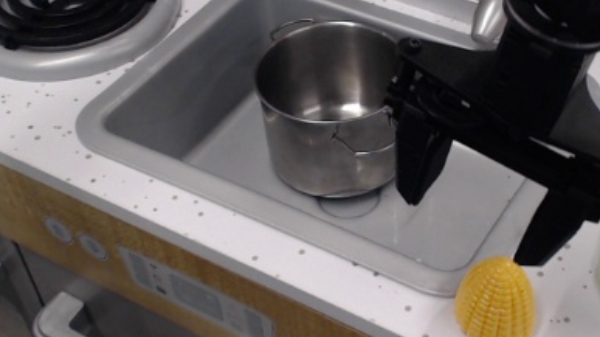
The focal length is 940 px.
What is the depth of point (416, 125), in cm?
35.4
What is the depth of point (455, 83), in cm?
34.2
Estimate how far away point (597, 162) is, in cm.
33.4
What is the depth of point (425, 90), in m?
0.354
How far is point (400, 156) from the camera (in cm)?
36.8
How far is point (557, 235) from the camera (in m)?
0.355
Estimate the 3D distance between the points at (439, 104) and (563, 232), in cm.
6.7
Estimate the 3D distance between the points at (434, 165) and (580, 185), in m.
0.073
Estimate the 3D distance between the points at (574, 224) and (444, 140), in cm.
6.7
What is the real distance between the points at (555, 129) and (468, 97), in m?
0.033
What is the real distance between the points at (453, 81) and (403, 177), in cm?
5.2
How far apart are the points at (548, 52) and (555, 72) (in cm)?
0.8
